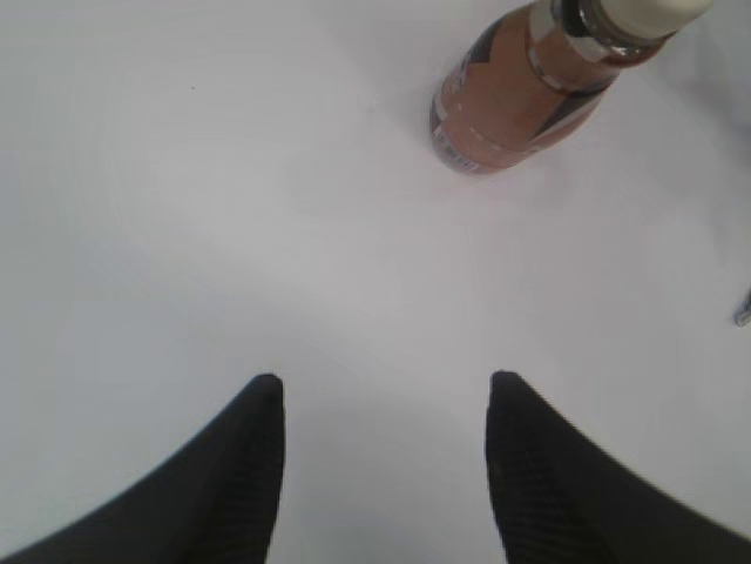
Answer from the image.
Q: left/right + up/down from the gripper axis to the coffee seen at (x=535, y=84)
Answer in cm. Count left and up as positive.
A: -5.4, 5.8
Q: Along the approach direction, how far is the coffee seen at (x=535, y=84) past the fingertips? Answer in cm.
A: 11.7
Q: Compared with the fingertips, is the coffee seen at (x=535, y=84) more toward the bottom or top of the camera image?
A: top
